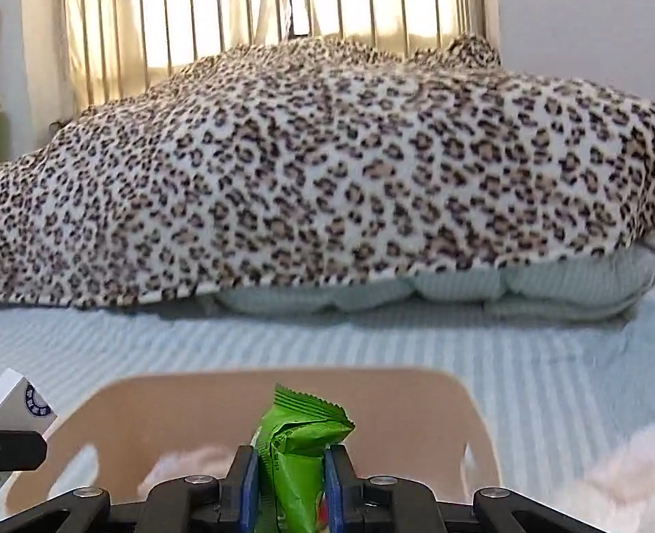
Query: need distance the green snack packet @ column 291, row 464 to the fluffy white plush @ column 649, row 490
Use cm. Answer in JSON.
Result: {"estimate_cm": 25.8}
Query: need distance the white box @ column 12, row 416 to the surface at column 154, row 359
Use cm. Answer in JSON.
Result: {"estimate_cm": 46.9}
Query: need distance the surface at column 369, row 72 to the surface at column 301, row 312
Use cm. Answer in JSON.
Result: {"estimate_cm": 40.9}
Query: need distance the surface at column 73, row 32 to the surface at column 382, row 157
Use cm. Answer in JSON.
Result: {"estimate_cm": 156.9}
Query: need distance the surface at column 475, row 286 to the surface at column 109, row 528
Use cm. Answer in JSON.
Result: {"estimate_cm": 70.7}
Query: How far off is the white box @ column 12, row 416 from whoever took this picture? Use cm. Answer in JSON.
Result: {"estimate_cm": 19.3}
